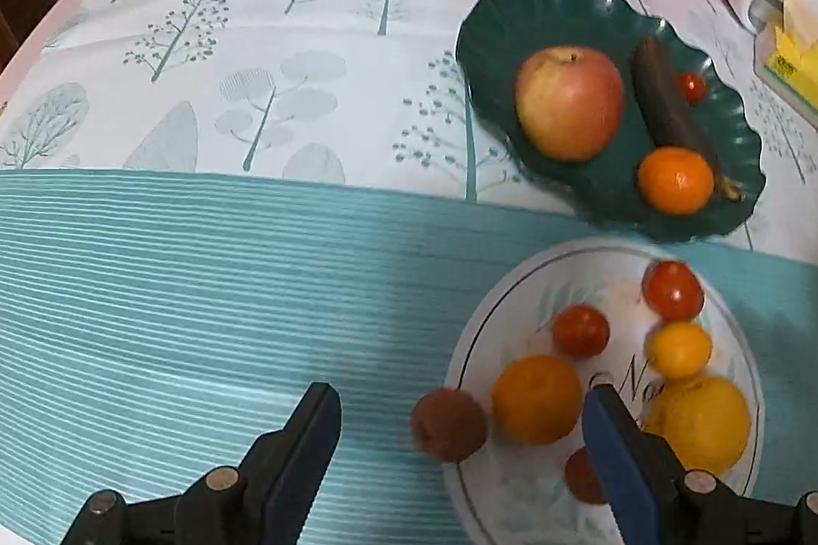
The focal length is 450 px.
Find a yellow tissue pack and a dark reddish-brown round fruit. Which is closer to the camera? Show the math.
Yellow tissue pack: at (808, 75), depth ≈ 32.4 cm
Dark reddish-brown round fruit: at (448, 426), depth ≈ 16.9 cm
Comparison: 16.9 < 32.4
Answer: dark reddish-brown round fruit
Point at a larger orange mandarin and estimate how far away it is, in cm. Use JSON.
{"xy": [537, 400], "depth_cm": 17.5}
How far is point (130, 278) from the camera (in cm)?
19.0
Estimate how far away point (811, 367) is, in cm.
24.5
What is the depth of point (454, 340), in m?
0.211
